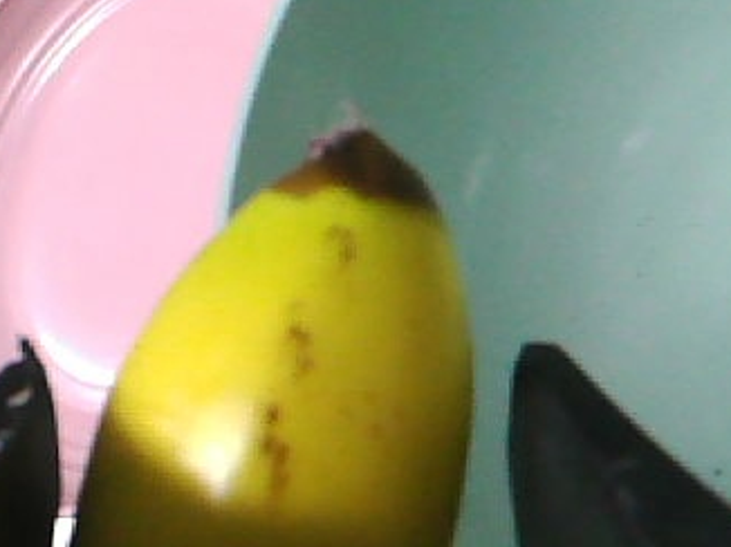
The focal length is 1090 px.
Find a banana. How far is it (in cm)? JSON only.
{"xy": [267, 507], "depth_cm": 9.2}
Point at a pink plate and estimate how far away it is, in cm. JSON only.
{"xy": [68, 175], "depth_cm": 37.5}
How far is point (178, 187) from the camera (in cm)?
33.8
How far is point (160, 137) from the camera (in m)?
0.351
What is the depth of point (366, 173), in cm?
10.8
